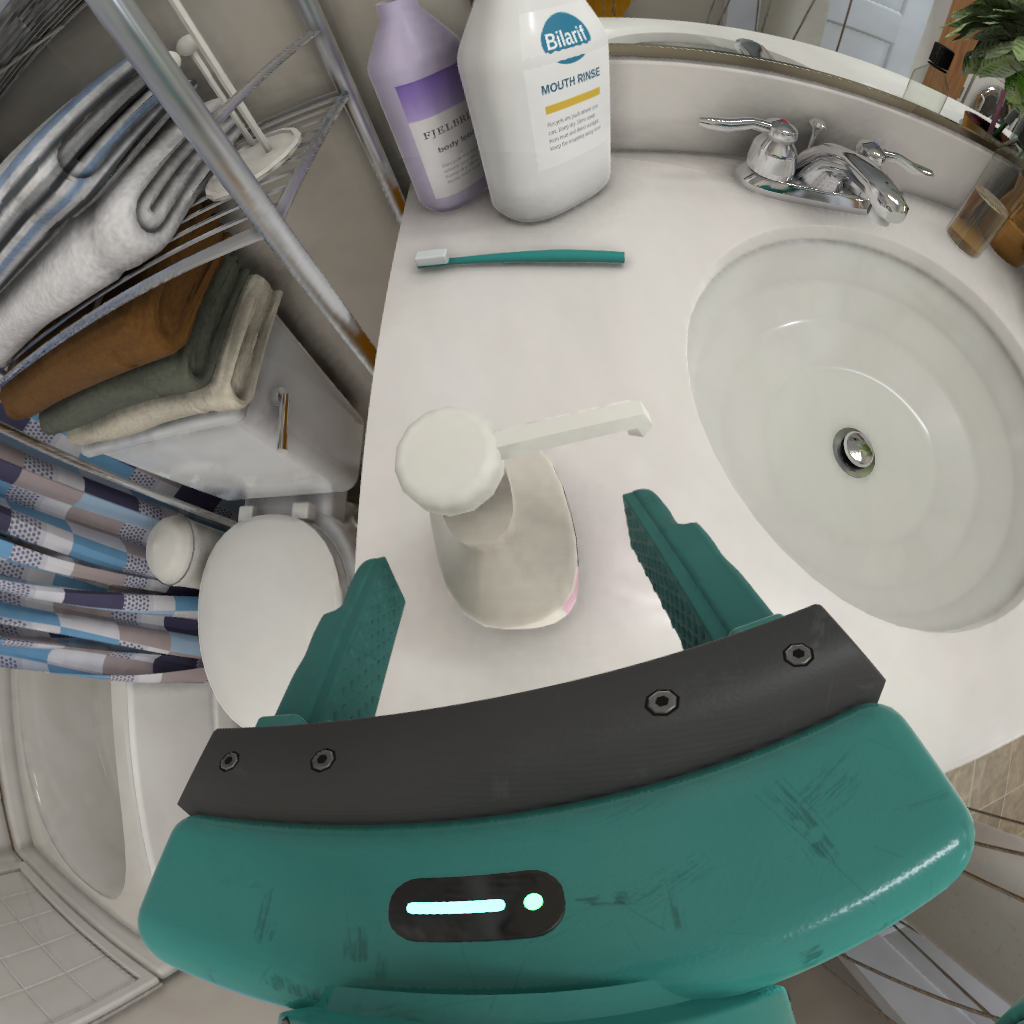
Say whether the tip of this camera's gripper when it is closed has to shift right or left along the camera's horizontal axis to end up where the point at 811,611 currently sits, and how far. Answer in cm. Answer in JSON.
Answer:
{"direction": "right", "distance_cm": 4.7}

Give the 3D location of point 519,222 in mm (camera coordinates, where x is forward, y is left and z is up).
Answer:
(323, -6, 237)

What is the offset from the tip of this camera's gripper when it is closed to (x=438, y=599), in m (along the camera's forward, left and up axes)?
(0.104, 0.041, -0.037)

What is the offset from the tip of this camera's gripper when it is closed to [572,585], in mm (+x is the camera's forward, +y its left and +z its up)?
(2, -22, -12)

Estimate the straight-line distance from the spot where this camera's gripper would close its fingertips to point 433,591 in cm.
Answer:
11.9

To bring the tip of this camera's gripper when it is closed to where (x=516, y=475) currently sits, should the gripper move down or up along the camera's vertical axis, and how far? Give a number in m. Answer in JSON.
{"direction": "up", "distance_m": 0.024}

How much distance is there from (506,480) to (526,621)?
53mm

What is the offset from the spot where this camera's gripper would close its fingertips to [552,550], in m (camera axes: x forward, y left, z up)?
(-0.010, -0.014, 0.001)

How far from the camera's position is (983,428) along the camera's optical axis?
29.8 cm

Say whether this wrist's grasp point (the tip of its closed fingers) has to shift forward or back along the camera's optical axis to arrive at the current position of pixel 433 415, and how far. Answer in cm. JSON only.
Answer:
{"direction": "back", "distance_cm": 5.6}

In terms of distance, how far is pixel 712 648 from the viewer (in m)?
0.060

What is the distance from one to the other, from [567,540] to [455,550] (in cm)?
3.7

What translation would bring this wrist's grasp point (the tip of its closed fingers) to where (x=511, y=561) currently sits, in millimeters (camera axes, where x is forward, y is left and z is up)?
(-19, -1, -1)

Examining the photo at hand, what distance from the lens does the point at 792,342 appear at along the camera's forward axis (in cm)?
37.8

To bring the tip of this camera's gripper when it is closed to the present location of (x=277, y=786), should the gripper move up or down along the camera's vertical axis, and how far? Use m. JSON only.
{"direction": "down", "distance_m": 0.029}

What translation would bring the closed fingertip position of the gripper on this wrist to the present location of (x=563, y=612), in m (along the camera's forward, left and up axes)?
(0.040, -0.023, -0.030)

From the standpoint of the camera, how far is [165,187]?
209 mm

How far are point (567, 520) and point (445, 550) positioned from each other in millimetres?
42

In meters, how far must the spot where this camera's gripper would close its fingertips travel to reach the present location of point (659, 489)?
0.135

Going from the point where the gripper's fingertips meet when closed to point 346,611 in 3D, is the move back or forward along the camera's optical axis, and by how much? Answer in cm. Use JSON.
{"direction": "back", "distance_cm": 3.0}
